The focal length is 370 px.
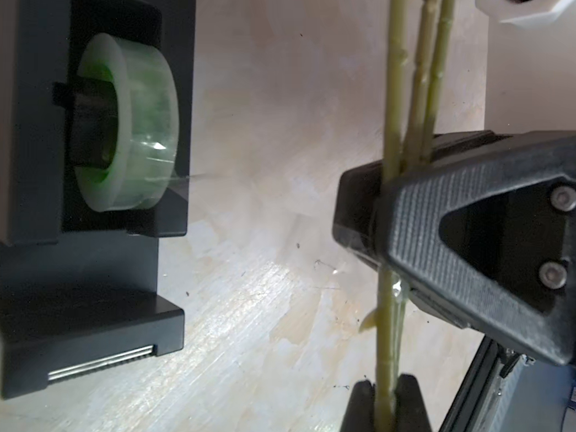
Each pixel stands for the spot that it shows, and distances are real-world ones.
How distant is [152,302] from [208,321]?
2.39 inches

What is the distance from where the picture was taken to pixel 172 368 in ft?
0.641

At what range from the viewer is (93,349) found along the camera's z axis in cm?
13.1

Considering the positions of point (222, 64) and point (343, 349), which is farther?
point (343, 349)

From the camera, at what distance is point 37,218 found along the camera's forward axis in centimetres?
12.0

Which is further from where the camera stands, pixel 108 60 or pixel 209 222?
pixel 209 222

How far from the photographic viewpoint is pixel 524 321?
0.090 metres

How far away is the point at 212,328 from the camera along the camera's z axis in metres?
0.205

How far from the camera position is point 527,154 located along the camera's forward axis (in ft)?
0.278

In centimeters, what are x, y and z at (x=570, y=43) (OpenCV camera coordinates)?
(10.3, -6.0, 11.3)

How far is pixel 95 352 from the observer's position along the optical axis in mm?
131

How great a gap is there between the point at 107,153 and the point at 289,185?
118 millimetres

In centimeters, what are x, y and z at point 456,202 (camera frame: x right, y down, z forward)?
(3.8, -0.3, 7.8)

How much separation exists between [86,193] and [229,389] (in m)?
0.128

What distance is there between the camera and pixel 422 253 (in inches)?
2.97

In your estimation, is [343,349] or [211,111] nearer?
[211,111]

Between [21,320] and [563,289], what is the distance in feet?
0.527
